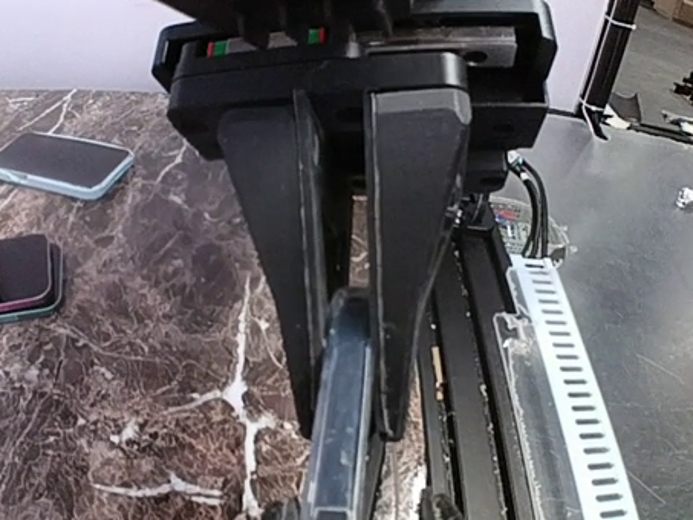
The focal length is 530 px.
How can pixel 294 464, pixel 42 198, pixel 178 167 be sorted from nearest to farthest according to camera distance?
pixel 294 464
pixel 42 198
pixel 178 167

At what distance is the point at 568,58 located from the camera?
63.5 cm

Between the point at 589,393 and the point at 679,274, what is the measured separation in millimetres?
204

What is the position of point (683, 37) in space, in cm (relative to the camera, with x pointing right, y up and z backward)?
(375.9, 244.4, -465.0)

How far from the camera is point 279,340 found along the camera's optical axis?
0.336 m

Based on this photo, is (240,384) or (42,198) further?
(42,198)

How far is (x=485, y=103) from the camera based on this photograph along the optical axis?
0.443 feet

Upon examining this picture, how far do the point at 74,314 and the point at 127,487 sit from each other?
137 millimetres

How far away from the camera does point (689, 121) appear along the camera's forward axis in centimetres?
304.1

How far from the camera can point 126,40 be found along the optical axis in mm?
633

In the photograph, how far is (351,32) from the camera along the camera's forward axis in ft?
0.373

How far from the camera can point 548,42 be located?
0.362 ft

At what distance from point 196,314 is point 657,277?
1.295ft

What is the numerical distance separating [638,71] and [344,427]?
13.908 ft

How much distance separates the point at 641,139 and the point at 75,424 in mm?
753

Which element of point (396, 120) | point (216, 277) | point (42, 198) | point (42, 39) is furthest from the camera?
point (42, 39)

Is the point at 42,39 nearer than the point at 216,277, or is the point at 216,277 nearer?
the point at 216,277

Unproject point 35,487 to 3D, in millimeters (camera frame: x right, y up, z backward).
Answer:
(-167, -124, -232)

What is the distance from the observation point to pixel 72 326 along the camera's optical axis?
12.60 inches

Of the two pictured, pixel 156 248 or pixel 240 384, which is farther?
pixel 156 248

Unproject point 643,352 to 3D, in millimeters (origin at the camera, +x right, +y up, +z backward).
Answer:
(226, -72, -354)

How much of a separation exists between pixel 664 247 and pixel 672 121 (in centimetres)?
334.5

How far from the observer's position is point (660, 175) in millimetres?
584
